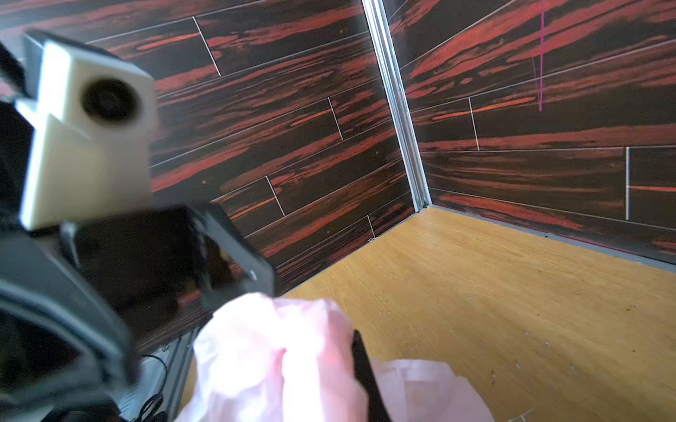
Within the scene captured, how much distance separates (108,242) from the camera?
4.44 inches

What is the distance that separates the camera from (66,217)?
4.54 inches

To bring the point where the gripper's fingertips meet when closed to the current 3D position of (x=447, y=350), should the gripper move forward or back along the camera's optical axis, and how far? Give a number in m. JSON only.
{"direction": "forward", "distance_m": 0.234}

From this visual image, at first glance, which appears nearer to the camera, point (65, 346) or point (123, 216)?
point (65, 346)

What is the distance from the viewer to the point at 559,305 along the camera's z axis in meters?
0.33

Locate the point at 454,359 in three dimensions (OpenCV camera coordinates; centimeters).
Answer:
(14.5, 18.9, 31.5)

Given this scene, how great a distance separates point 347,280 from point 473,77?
1.564 feet

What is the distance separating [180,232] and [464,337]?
36.7 cm

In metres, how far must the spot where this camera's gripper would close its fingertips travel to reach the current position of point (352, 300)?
0.41

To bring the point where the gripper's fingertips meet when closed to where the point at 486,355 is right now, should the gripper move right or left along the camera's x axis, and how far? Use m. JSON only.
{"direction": "right", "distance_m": 0.183}

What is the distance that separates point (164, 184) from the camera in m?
0.53

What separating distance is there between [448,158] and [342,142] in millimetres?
288

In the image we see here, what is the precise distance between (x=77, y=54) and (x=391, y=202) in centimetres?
72.2

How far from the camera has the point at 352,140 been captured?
68.0 cm

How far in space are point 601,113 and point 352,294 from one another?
1.580 ft

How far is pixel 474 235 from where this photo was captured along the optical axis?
52.8cm

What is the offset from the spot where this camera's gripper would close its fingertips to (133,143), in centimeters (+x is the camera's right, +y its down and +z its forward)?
(-10.7, -8.2, 2.6)

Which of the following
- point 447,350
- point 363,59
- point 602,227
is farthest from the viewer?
point 363,59

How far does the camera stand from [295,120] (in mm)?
610

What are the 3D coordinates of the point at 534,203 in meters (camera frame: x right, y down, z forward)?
(0.375, -0.009, 0.470)

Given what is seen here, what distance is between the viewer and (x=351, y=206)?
2.349 feet

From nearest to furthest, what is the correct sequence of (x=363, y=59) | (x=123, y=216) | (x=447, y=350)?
1. (x=123, y=216)
2. (x=447, y=350)
3. (x=363, y=59)

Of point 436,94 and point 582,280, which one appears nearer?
point 582,280

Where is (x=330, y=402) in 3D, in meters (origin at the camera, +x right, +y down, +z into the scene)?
(-0.004, 0.047, 0.061)

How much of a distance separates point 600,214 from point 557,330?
214mm

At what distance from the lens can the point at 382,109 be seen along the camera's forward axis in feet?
2.29

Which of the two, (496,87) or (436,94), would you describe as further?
(436,94)
